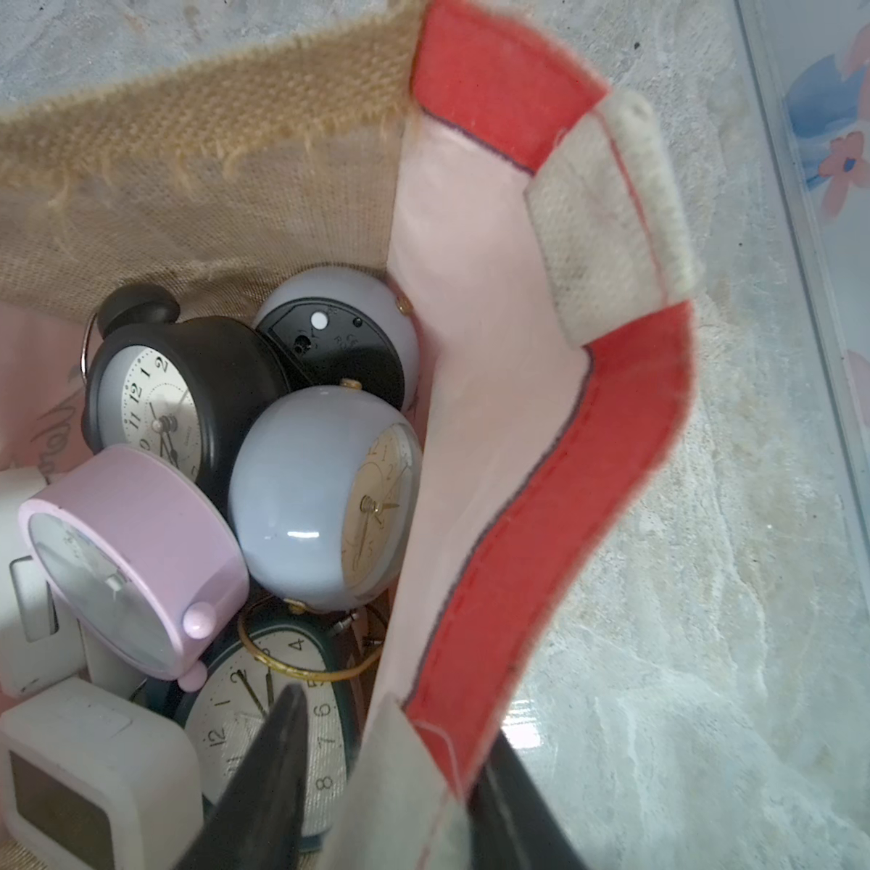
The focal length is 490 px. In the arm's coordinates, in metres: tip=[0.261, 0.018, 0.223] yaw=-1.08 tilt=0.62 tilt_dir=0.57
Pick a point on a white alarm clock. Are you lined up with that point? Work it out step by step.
White alarm clock: at (97, 777)
Where the gripper would land if it went straight down: (398, 712)
Offset right in the picture ≈ -0.110 m
Offset up in the picture ≈ -0.051 m
Picture right, in the arm's axes = (cos(yaw), sin(yaw)) = (cos(-1.08), sin(-1.08)) = (0.471, -0.882)
Picture up, in the arm's axes = (-sin(yaw), cos(yaw)) = (0.882, 0.471)
Move = offset right × picture right + offset up × picture up = -0.110 × (0.471, -0.882) + (-0.051) × (0.882, 0.471) = (-0.097, 0.073) m
Target = tip + move = (0.261, 0.018) + (-0.097, 0.073) = (0.164, 0.091) m
Distance to move = √((-0.097)² + 0.073²) = 0.121 m
Lined up (within 0.02 m)? 0.121 ≥ 0.02, so no
